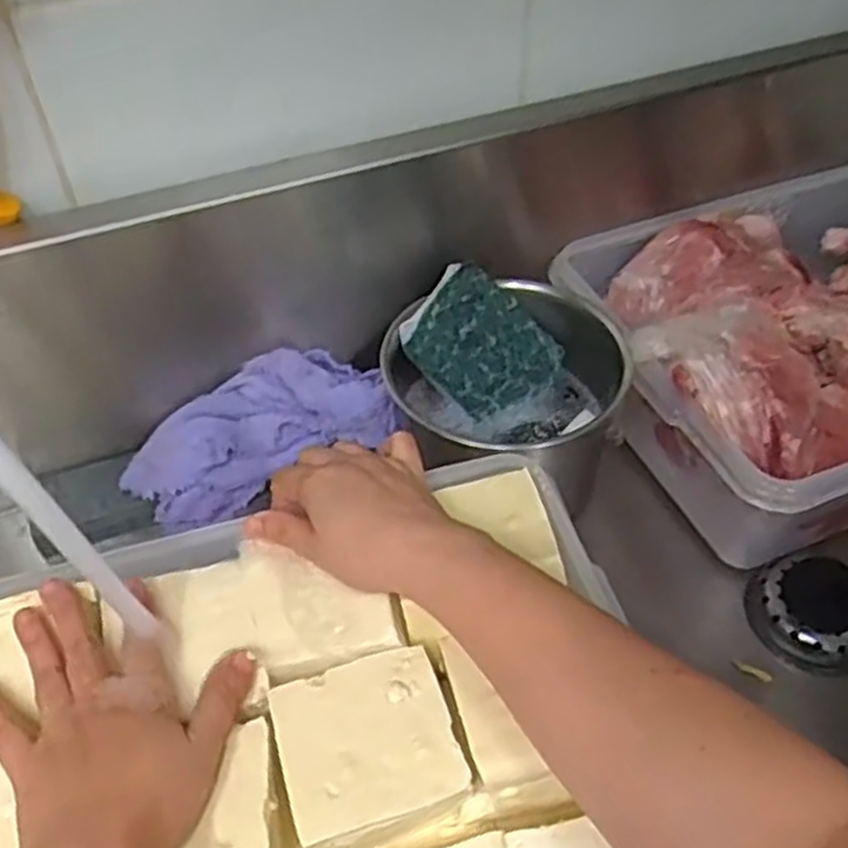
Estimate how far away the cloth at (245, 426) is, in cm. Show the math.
Endpoints: (132, 494), (378, 370)
Real span ≈ 19.0 cm
Span in pixels = √((378 − 132)² + (494 − 370)²) = 275 px
Focal length ≈ 860 px
Depth = focal length × real span ÷ span in pixels = 860 × 19.0 ÷ 275 = 59.4 cm
